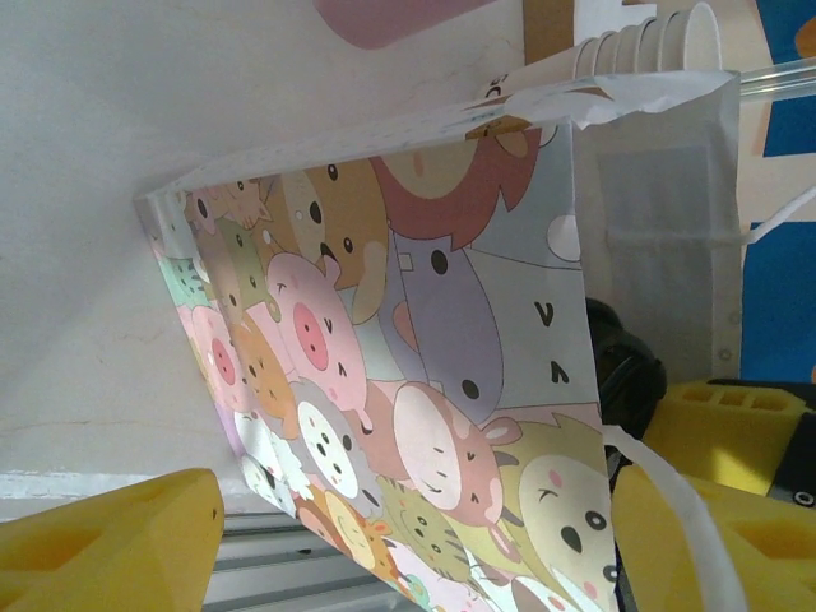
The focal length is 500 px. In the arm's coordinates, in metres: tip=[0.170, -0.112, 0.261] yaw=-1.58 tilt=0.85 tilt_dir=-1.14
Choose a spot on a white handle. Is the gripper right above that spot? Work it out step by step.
White handle: pixel (721, 587)
Spot straight below the gripper: (81, 334)
Error right in the picture ≈ 0.004 m
Error up in the picture ≈ 0.002 m
Picture right, in the arm's axes = (cos(yaw), sin(yaw)) = (cos(-1.58), sin(-1.58)) = (-0.009, -1.000)
Picture up, in the arm's axes = (-sin(yaw), cos(yaw)) = (1.000, -0.009)
Move = error right × picture right + error up × picture up = 0.004 × (-0.009, -1.000) + 0.002 × (1.000, -0.009) = (0.002, -0.004) m
New position = tip + move = (0.170, -0.112) + (0.002, -0.004) = (0.172, -0.116) m
Length of the move = √(0.002² + (-0.004)²) = 0.004 m
Lined up (within 0.02 m)? 0.004 < 0.02, so yes
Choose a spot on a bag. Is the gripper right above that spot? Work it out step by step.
Bag: pixel (375, 279)
Spot straight below the gripper: (81, 334)
Error right in the picture ≈ 0.034 m
Error up in the picture ≈ 0.035 m
Picture right, in the arm's axes = (cos(yaw), sin(yaw)) = (cos(-1.58), sin(-1.58)) = (-0.009, -1.000)
Picture up, in the arm's axes = (-sin(yaw), cos(yaw)) = (1.000, -0.009)
Move = error right × picture right + error up × picture up = 0.034 × (-0.009, -1.000) + 0.035 × (1.000, -0.009) = (0.035, -0.034) m
New position = tip + move = (0.170, -0.112) + (0.035, -0.034) = (0.205, -0.146) m
Length of the move = √(0.035² + (-0.034)²) = 0.049 m
Lined up (within 0.02 m)? 0.049 ≥ 0.02, so no
